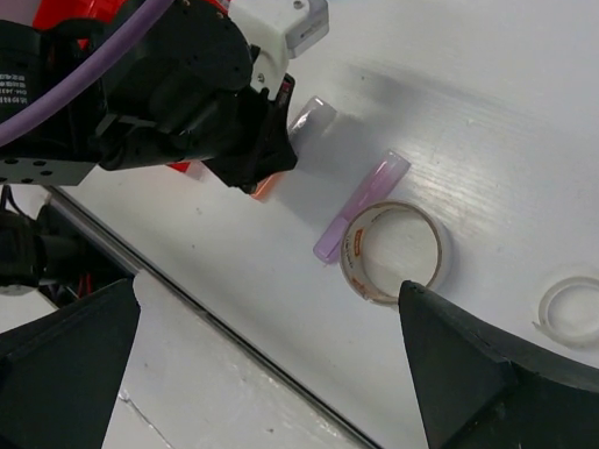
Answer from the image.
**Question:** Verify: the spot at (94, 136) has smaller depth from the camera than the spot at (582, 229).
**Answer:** yes

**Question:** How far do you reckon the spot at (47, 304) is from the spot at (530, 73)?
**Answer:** 622 mm

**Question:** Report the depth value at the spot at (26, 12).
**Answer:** 666 mm

